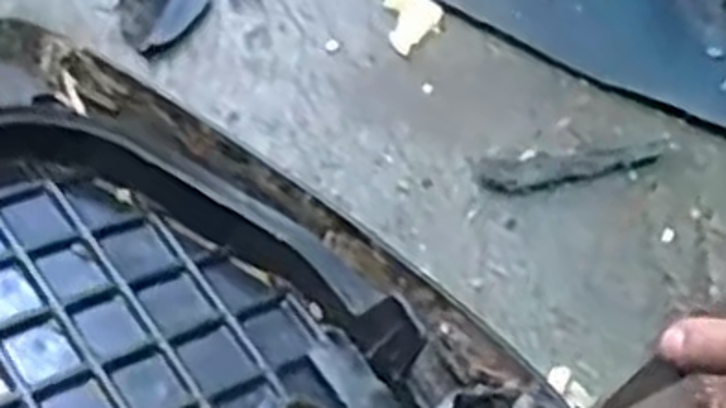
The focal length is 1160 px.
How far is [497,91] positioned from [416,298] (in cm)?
12.3

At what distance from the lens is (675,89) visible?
546 mm

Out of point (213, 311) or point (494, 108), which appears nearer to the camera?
point (213, 311)

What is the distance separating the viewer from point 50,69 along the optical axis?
506 millimetres

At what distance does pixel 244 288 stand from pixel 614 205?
0.176m

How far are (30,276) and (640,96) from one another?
287mm

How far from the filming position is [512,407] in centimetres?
45.8

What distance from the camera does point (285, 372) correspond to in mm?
456

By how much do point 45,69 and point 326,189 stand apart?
134 millimetres

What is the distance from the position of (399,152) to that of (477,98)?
4.6cm

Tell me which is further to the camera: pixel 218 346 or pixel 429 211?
pixel 429 211

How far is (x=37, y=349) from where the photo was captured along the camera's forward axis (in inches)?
16.83

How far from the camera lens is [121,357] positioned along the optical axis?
435 mm

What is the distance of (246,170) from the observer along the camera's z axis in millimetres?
496

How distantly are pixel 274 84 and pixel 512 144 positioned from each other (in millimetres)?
115

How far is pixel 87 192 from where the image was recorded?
1.600ft

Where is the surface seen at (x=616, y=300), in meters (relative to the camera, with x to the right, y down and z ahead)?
(0.114, 0.043, 0.519)

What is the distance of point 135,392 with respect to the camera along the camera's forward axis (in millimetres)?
428

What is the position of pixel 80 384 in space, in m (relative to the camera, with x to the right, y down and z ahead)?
(-0.104, 0.067, 0.422)

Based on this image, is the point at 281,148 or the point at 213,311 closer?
the point at 213,311

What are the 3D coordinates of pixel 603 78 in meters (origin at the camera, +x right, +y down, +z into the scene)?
(0.112, -0.058, 0.547)
